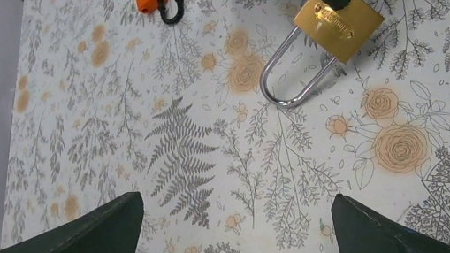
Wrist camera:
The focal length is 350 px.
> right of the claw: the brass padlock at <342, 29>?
yes
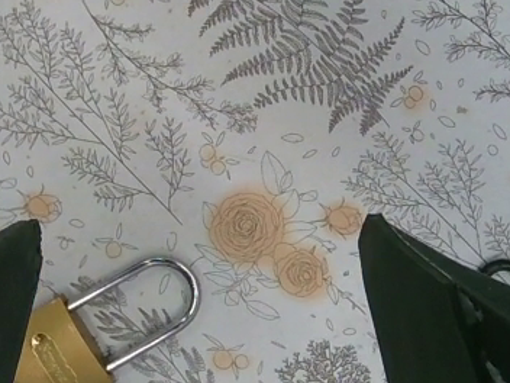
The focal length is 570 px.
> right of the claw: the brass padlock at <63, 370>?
no
